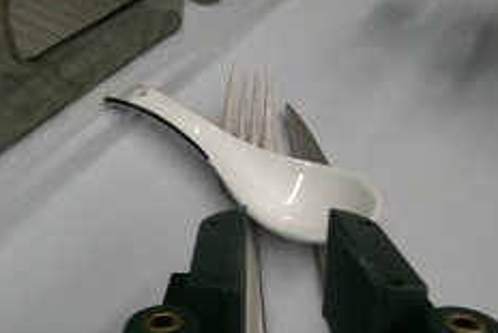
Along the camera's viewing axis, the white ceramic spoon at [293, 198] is 18.4 centimetres out.
